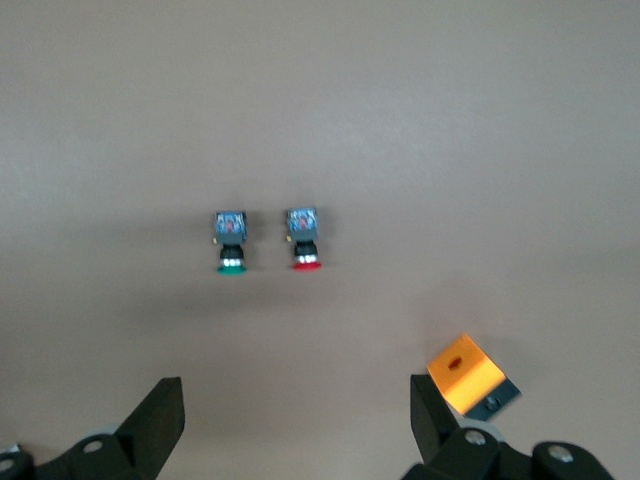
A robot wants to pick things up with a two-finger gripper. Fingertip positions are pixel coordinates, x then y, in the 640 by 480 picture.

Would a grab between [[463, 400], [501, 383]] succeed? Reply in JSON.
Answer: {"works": false, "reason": "too_narrow"}

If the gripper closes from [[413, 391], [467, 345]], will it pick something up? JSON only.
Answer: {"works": false, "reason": "slips"}

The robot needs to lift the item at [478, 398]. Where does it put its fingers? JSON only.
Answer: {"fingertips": [[447, 405], [501, 359]]}

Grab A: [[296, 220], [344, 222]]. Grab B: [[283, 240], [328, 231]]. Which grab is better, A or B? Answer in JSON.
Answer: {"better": "B", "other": "finger_hits_object"}

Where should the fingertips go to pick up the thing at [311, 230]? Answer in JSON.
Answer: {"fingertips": [[284, 239], [326, 236]]}

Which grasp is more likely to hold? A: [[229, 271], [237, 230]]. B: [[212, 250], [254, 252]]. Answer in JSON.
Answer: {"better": "B", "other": "finger_hits_object"}

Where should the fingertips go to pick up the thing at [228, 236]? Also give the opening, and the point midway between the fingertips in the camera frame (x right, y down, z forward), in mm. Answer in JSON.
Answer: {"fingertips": [[210, 240], [255, 241]], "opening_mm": 58, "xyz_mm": [-114, -1, 494]}

